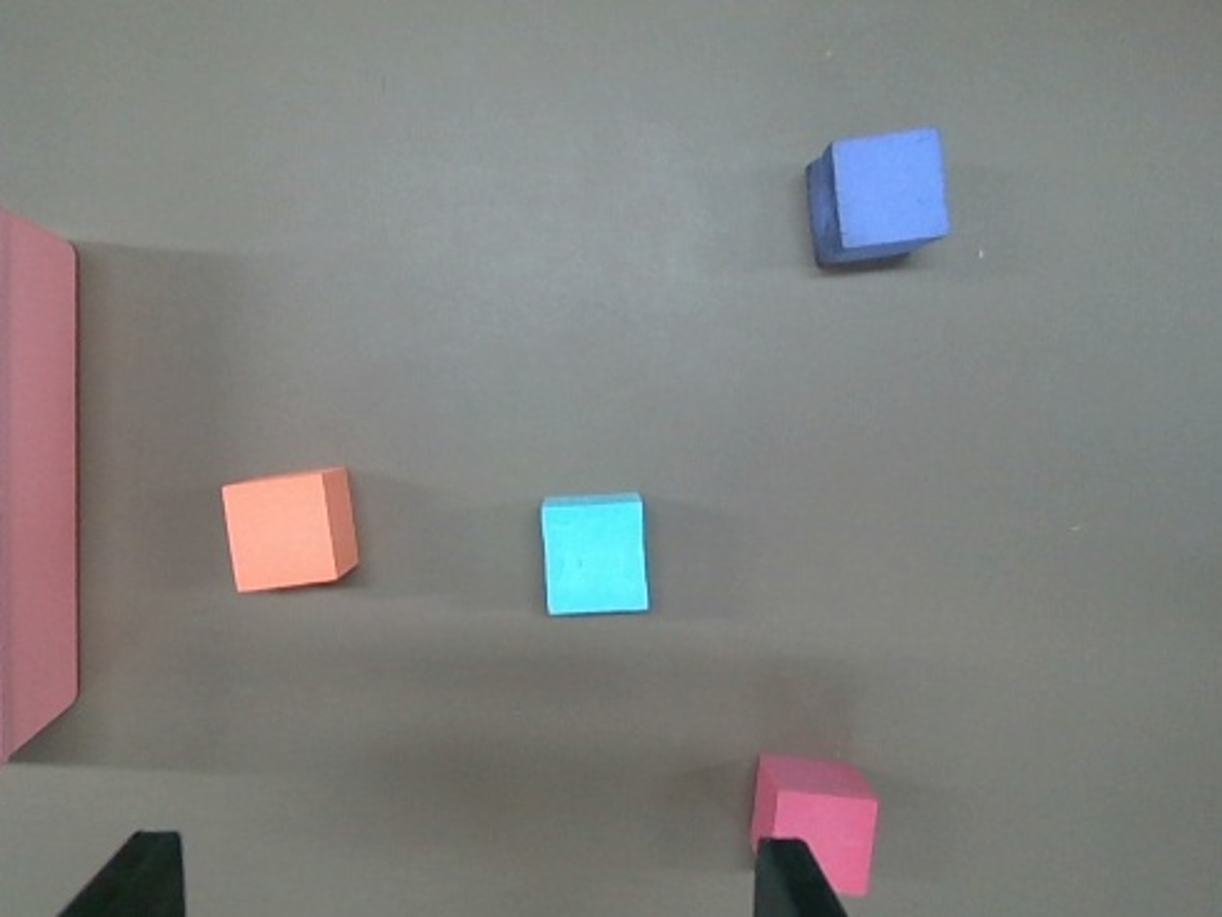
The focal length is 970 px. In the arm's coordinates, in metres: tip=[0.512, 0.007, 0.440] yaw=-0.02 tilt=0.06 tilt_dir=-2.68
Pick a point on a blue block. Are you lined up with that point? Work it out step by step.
Blue block: pixel (596, 570)
Where the gripper would land: (554, 523)
Error right in the picture ≈ 0.023 m
Error up in the picture ≈ -0.027 m
Picture right, in the arm's axes = (cos(yaw), sin(yaw)) = (cos(-0.02), sin(-0.02)) = (1.000, -0.020)
Picture up, in the arm's axes = (-sin(yaw), cos(yaw)) = (0.020, 1.000)
Move = error right × picture right + error up × picture up = 0.023 × (1.000, -0.020) + (-0.027) × (0.020, 1.000) = (0.022, -0.027) m
Target = tip + move = (0.512, 0.007) + (0.022, -0.027) = (0.534, -0.020) m
Length of the move = √(0.022² + (-0.027)²) = 0.035 m
Lined up (within 0.02 m)? 0.035 ≥ 0.02, so no
